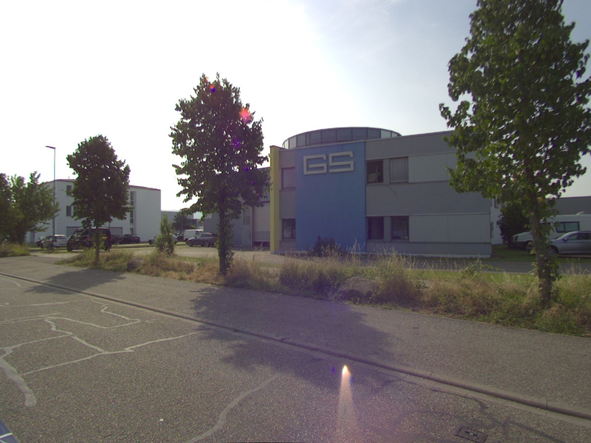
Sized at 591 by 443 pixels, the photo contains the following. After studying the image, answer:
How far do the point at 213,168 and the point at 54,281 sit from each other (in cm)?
670

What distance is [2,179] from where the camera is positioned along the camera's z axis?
24822 mm

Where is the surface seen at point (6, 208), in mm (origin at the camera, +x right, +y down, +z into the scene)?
(-20488, -884, 24622)

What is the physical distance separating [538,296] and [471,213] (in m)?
14.7

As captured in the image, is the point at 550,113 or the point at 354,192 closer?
the point at 550,113

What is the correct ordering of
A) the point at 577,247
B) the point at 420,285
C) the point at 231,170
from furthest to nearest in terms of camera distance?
the point at 577,247 → the point at 231,170 → the point at 420,285

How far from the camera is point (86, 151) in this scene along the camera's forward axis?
50.6 feet

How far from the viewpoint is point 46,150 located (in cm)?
2720

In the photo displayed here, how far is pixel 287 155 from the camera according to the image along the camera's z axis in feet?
80.8

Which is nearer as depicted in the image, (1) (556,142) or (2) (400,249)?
(1) (556,142)

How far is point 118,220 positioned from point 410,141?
16.3m

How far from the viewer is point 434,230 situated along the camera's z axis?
21.2 metres

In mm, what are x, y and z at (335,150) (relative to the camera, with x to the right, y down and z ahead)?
(2495, -4290, 23283)

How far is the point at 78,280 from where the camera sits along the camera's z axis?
11819mm

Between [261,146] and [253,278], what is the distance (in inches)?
146

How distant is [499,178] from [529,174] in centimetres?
42

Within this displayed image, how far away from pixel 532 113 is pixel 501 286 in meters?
3.33

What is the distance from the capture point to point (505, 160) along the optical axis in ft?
20.4

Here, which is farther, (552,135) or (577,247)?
(577,247)

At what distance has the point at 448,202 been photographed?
20.9m

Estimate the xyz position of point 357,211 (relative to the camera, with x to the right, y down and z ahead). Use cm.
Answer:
(369, -58, 2268)

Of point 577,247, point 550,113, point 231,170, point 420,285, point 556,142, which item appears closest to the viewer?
point 550,113

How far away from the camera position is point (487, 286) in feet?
24.6
